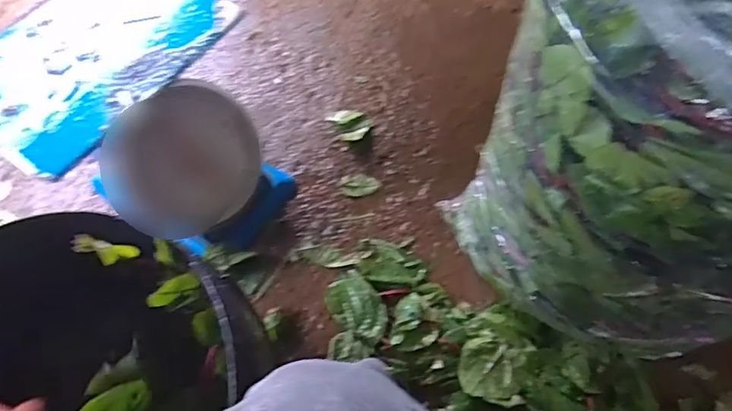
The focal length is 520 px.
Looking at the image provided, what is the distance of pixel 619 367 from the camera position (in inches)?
25.17

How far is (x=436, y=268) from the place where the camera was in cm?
75.2

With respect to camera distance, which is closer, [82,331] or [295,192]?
[82,331]

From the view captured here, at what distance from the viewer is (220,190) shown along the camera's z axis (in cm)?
73.1

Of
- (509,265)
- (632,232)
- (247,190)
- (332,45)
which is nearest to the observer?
(632,232)

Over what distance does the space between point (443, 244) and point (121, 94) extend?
18.35 inches

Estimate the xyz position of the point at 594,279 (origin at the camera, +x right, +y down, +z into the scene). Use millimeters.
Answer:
(216, 70, 486)

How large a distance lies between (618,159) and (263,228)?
0.518m

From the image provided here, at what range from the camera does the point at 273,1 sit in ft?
3.487

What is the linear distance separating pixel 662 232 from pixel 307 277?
483 millimetres

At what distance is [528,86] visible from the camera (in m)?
0.419

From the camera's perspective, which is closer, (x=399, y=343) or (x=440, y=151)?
(x=399, y=343)

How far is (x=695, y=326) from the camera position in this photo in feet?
1.667

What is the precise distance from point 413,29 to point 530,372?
0.637 metres

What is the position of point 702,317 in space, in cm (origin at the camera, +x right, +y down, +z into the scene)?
(31.7, 10.6, 48.6)

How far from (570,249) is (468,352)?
9.19 inches

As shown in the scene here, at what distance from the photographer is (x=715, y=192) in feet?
1.088

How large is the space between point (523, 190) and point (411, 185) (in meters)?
0.332

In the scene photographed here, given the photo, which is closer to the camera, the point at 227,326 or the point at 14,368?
the point at 227,326

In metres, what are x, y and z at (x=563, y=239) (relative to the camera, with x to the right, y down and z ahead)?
(0.185, 0.032, 0.481)

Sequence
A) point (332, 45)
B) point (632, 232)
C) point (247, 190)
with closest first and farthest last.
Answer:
point (632, 232), point (247, 190), point (332, 45)

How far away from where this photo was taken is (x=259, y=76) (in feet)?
3.113

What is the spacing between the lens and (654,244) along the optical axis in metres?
0.412
